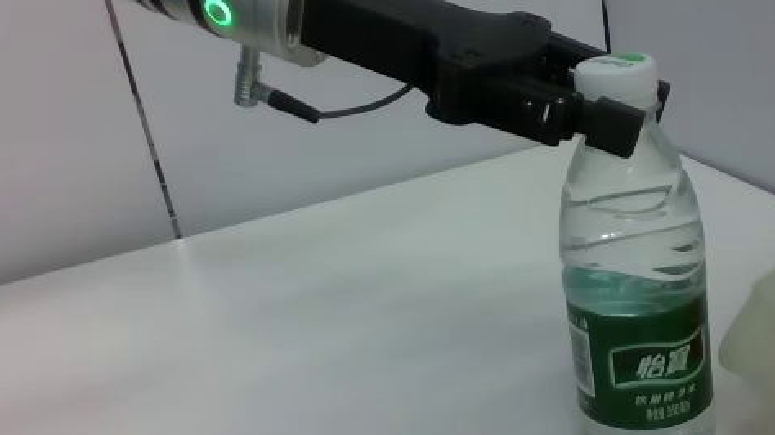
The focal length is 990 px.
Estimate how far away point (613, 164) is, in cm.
37.9
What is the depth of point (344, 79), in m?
0.83
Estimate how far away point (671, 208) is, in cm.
38.3
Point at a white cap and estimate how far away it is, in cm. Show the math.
Pixel: (612, 79)
Edge pixels: (576, 81), (658, 81)
Span in pixels = 658 − 576 = 82 px
True span ≈ 3.0 cm
Depth = focal length × true span / span in pixels = 990 × 3.0 / 82 = 36.2 cm
